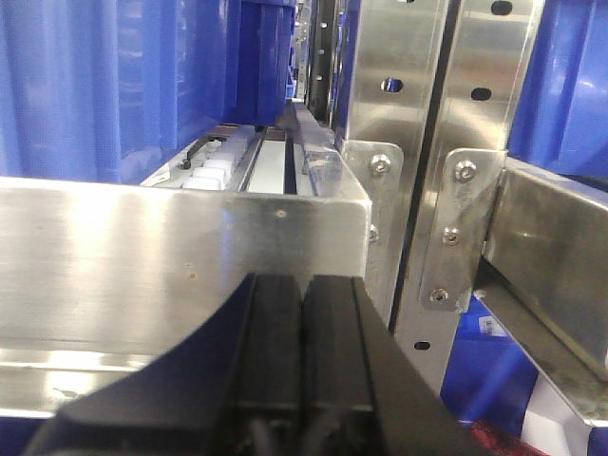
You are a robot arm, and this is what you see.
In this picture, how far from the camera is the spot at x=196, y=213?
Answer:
181 millimetres
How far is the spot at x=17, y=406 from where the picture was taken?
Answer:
220 millimetres
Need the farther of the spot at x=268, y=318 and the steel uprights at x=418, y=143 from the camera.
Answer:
the steel uprights at x=418, y=143
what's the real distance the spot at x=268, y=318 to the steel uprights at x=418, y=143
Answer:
231 millimetres
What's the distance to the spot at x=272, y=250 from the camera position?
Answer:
185 millimetres
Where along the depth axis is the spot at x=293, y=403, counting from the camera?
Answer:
68 millimetres
